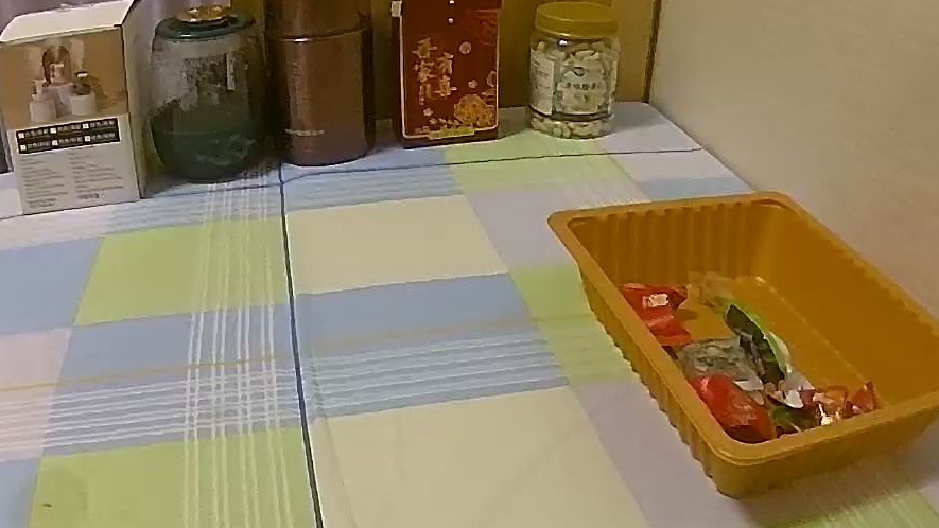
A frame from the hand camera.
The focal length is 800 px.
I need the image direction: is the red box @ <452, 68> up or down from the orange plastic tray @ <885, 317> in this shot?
Up.

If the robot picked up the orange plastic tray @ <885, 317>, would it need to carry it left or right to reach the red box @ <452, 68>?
Left.

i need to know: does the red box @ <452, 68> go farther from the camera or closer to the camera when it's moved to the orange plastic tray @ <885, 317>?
Closer.

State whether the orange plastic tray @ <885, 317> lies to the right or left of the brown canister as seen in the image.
Right.

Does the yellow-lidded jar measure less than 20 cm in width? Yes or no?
Yes.

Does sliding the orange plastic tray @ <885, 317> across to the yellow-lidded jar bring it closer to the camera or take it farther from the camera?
Farther.

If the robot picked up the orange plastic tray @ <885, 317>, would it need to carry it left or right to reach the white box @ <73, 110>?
Left.

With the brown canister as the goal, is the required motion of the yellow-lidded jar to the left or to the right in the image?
Left.

